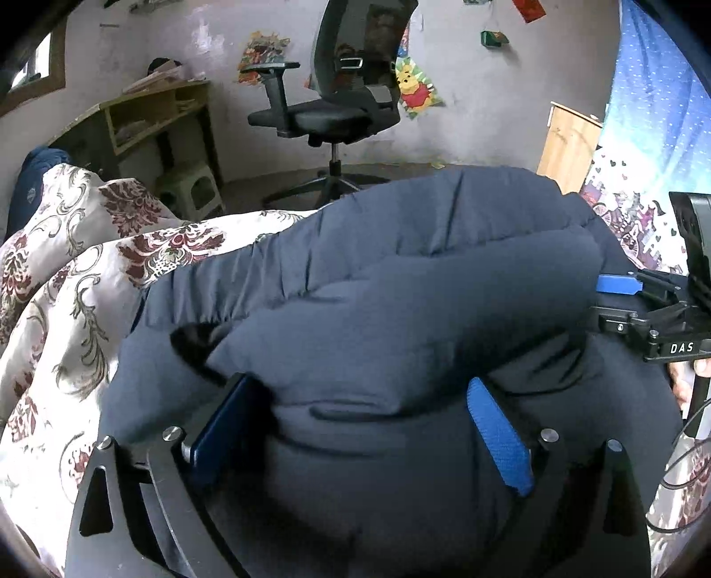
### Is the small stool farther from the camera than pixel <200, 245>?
Yes.

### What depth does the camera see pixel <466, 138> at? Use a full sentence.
Relative to the camera, pixel <466, 138> sits at a depth of 1655mm.

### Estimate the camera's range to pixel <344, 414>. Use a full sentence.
The estimated depth of pixel <344, 414> from the camera is 105mm.

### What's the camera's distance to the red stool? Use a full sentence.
I'd need a view that shows the red stool, and this one doesn't.

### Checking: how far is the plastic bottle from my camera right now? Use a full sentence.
I can't find the plastic bottle in this picture.

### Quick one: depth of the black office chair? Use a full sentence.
In camera coordinates, the black office chair has a depth of 711mm.

